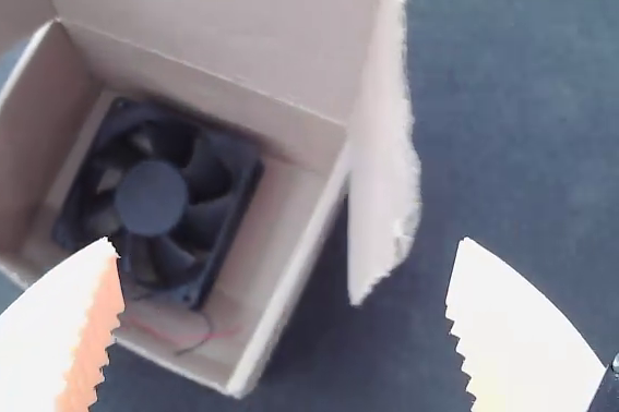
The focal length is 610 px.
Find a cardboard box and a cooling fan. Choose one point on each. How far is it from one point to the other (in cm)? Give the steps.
Cardboard box: pixel (243, 8), depth ≈ 22.4 cm
Cooling fan: pixel (164, 185), depth ≈ 32.0 cm
Difference across the image ≈ 8.6 cm
Depth difference = 32.0 - 22.4 = 9.6 cm
Distance = sqrt(difference across the image^2 + depth difference^2) = sqrt(8.6^2 + 9.6^2) = 12.9 cm
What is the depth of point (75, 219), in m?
0.319
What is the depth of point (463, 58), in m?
0.366
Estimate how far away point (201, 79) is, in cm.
29.6
